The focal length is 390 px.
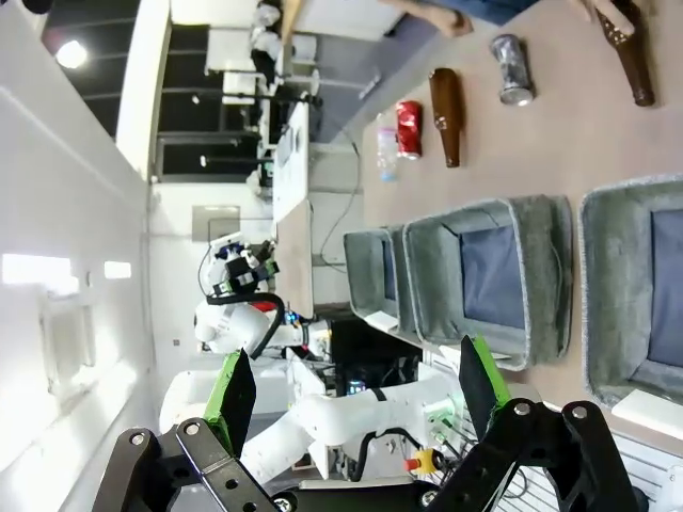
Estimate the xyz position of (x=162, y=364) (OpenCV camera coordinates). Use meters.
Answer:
(-2.655, 1.497, 5.227)

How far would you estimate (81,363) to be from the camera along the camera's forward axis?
2633mm

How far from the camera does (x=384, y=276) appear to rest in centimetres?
101.4

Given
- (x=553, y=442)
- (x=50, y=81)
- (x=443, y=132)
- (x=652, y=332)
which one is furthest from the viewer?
(x=50, y=81)

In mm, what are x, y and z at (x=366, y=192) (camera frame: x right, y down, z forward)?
(75, -214, 1154)

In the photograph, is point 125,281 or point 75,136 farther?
point 125,281

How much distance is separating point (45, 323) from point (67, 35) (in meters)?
5.342

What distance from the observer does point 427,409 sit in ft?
3.047

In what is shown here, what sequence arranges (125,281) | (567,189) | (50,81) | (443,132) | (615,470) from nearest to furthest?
(615,470)
(567,189)
(443,132)
(50,81)
(125,281)

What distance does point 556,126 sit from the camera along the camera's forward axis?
0.460m

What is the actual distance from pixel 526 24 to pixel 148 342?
555.3 centimetres

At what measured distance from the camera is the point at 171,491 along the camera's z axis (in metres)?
0.092

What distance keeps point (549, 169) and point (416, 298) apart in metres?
0.323

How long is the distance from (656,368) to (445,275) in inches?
16.90

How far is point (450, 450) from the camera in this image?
0.899m

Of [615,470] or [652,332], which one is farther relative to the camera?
[652,332]

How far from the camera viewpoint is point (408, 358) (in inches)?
87.43

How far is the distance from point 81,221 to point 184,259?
2455mm

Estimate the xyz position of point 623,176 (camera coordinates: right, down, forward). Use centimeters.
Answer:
(33.2, -10.3, 36.4)

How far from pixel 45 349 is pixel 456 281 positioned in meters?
2.698

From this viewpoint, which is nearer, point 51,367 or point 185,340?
point 51,367

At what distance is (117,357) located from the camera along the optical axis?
353.2 cm

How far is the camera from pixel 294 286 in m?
2.208
